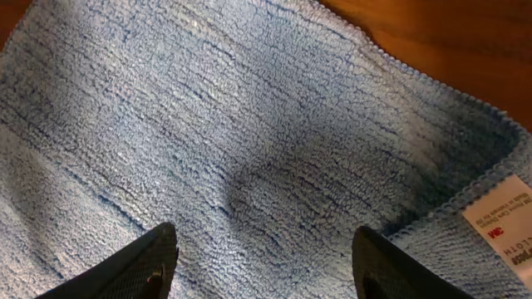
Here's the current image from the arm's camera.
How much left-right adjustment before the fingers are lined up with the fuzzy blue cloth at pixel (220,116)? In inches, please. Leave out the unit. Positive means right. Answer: -0.8
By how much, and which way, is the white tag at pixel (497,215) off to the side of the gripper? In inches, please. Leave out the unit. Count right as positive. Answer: 3.4
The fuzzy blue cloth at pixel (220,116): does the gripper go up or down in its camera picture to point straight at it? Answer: up
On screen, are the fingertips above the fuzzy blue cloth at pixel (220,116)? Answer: no
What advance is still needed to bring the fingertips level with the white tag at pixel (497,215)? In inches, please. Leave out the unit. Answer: 0.4
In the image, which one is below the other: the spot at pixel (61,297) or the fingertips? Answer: the spot at pixel (61,297)
